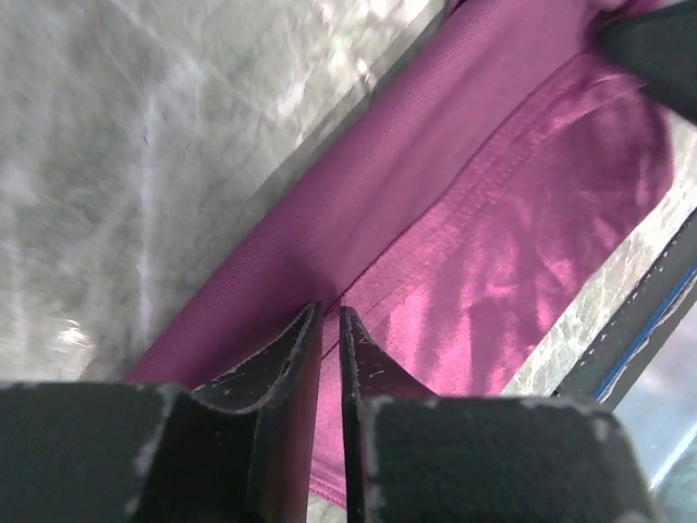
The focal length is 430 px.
Distance from camera to the point at (589, 276): does it exceed 400 mm? Write 1 for yes and 0 for no.
Answer:
0
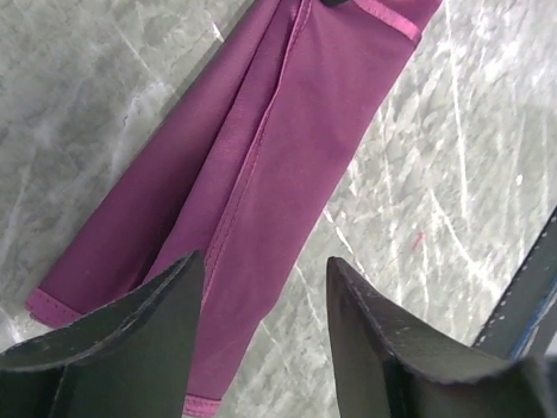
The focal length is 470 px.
Distance from camera to the point at (241, 67): does it exceed 400 mm? Write 1 for yes and 0 for no.
Answer:
0
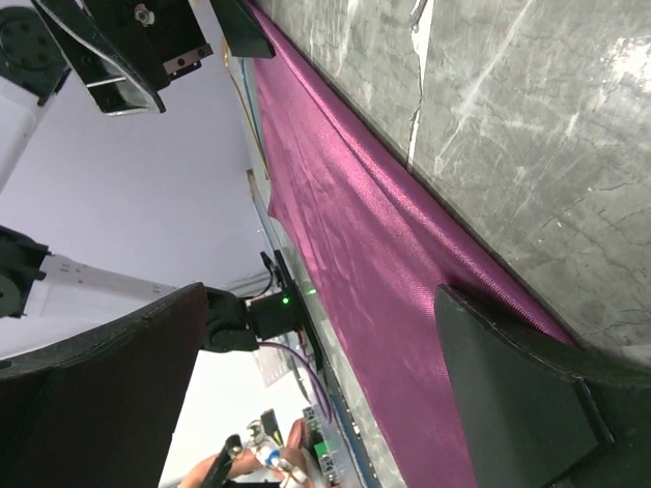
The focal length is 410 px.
Distance from camera to the point at (31, 421): does it exceed 100 mm? Write 1 for yes and 0 for no.
Answer:
0
